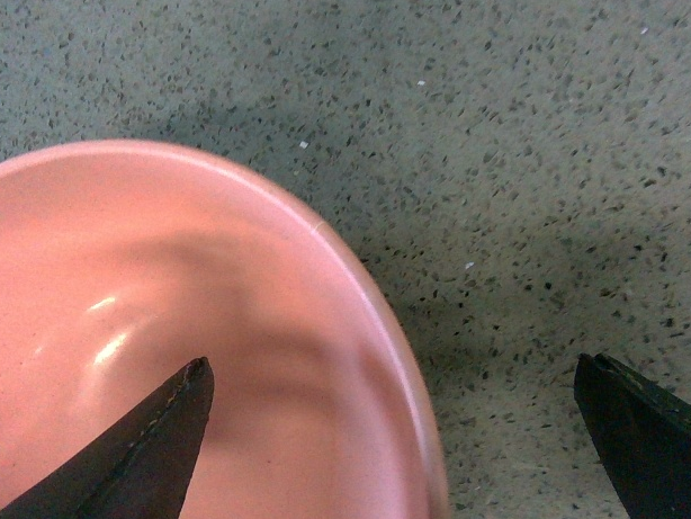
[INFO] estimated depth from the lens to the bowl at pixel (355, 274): 7.2cm
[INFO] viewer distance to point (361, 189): 13.1cm
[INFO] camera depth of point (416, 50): 13.3cm
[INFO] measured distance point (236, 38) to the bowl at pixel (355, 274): 11.0cm
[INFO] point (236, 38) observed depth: 14.5cm
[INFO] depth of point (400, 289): 12.6cm
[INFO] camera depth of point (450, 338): 12.2cm
